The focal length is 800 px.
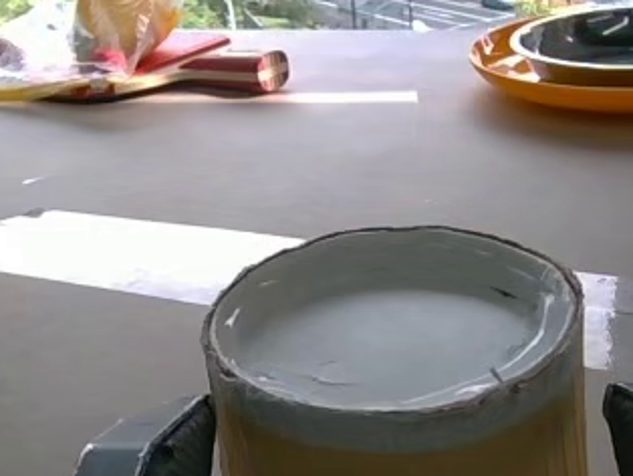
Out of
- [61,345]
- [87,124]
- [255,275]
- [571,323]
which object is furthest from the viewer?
[87,124]

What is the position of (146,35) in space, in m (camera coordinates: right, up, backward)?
(-0.119, 0.140, -0.586)

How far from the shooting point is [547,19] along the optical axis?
20.96 inches

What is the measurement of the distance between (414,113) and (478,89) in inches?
2.27

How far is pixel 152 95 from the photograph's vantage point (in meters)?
0.585

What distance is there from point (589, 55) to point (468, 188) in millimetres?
191

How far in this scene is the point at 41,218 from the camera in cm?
39.2

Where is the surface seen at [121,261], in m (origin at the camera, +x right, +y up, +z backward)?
(-0.081, -0.010, -0.339)

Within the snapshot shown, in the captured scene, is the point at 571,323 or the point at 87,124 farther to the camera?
the point at 87,124

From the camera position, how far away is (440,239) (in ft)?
0.418

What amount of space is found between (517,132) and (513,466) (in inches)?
14.07

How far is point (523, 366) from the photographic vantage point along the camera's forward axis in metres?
0.094

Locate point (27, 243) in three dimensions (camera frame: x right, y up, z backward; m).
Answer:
(-0.130, -0.003, -0.368)

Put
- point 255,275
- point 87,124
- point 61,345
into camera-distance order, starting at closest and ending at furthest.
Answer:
point 255,275 → point 61,345 → point 87,124

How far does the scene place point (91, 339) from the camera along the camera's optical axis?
28.3 cm

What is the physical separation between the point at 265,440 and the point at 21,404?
0.591ft

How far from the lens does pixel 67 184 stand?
0.432 m

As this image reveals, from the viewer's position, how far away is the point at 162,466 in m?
0.083

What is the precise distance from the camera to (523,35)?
1.670 ft

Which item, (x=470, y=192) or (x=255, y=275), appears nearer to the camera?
(x=255, y=275)

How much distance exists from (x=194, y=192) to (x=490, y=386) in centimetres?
32.3

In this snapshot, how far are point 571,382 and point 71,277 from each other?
10.45 inches

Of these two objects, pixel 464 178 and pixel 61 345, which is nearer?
pixel 61 345
